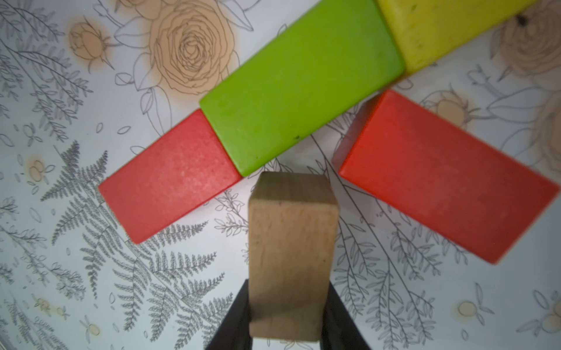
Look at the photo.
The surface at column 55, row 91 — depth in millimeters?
110 millimetres
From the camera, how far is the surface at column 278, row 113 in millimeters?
66 millimetres
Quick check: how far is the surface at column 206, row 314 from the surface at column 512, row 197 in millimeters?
154 millimetres
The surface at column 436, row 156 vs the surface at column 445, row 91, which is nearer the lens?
the surface at column 436, row 156
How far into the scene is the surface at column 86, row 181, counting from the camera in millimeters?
118 millimetres
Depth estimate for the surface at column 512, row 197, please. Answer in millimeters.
61 millimetres
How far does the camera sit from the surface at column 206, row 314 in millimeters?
123 millimetres
